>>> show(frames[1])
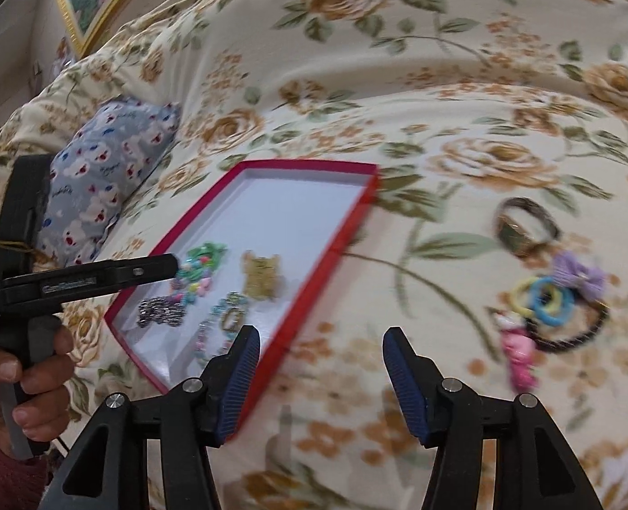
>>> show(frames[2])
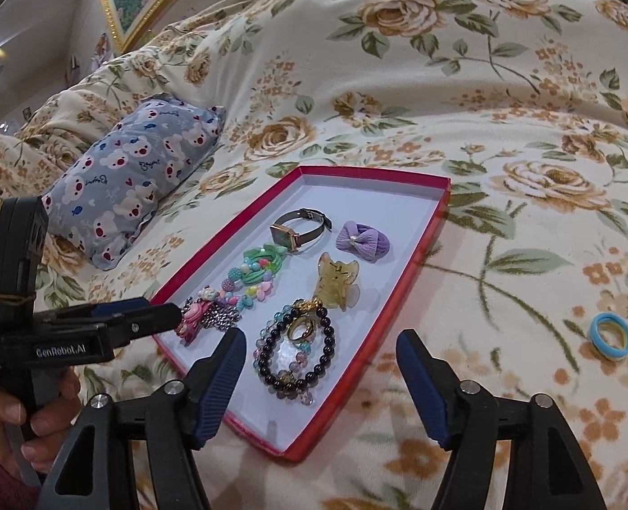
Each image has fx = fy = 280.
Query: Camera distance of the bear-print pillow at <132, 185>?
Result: Approximately 0.544 meters.
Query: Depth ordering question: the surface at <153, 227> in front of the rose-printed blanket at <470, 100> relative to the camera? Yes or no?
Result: No
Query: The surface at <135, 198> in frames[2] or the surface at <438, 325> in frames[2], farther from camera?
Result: I think the surface at <135, 198> in frames[2].
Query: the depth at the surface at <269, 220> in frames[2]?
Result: Around 0.349 meters.
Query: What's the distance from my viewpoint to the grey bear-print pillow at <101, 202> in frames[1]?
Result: Estimated at 0.526 meters.
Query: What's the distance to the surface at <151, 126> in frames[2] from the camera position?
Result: I'd estimate 0.590 meters.
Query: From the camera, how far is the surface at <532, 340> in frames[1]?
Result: Roughly 0.126 meters from the viewpoint.
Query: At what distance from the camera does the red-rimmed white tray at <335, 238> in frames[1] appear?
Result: It's about 0.228 meters away.
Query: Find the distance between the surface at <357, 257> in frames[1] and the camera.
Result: Roughly 0.240 meters from the viewpoint.
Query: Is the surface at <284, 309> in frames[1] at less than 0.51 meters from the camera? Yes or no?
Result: Yes
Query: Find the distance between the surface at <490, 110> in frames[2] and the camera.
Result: Maybe 0.393 meters.
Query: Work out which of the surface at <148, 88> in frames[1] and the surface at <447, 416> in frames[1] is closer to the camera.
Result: Looks like the surface at <447, 416> in frames[1].
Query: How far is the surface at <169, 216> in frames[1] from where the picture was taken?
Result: The surface at <169, 216> in frames[1] sits about 0.452 meters away.
